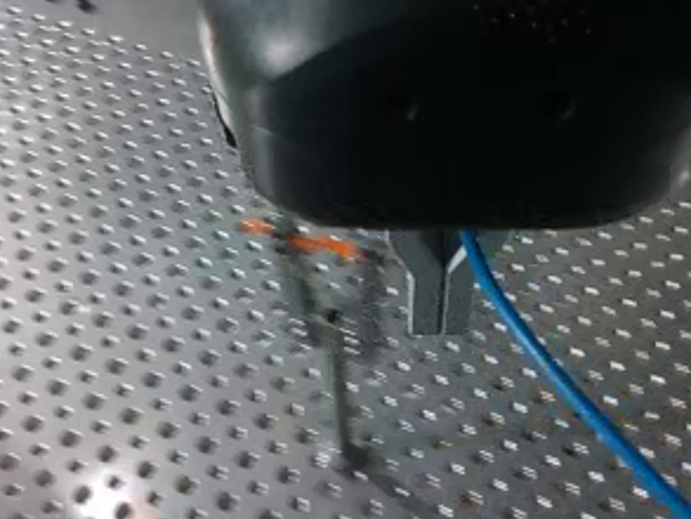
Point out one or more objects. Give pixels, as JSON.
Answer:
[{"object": "clip", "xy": [305, 241]}, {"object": "blue cable", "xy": [571, 395]}]

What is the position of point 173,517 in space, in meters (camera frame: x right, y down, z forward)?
(-0.075, 0.113, 0.315)

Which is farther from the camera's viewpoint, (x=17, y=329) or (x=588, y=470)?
(x=17, y=329)

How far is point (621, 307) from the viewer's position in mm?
371

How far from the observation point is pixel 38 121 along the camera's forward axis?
460 mm

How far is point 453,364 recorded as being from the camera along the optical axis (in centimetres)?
35.4

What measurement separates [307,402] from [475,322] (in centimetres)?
9.5

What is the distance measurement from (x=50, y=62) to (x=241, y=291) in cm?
22.5

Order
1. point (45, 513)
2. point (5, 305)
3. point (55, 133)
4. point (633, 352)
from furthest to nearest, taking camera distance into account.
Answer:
point (55, 133), point (5, 305), point (633, 352), point (45, 513)

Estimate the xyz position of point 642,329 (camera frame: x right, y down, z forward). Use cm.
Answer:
(15.4, 3.6, 36.3)

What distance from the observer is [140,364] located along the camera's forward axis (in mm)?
359

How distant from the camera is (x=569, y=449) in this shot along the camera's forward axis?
0.329 metres

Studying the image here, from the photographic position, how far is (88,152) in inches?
17.35

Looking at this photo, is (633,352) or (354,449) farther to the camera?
(633,352)

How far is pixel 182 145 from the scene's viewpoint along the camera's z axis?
0.444 metres

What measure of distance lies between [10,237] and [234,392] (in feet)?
0.526

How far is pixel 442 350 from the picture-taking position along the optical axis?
359mm

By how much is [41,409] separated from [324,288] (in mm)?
148
